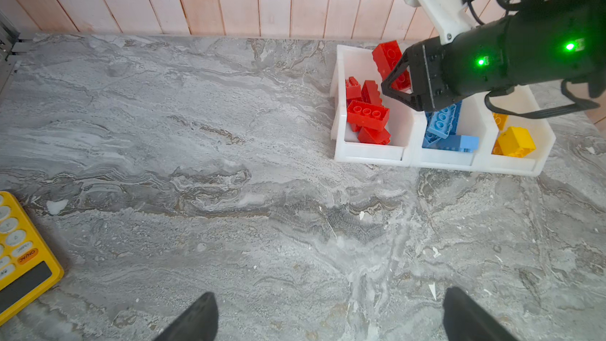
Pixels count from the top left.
How far is the red lego @ [365, 114] in front of your fingers, counting only the direction they point?

Roughly 0.312m ahead of the tips.

Which way is the red lego @ [365, 114] from the fingertips, left or right, and how far?

Around 0.058m right.

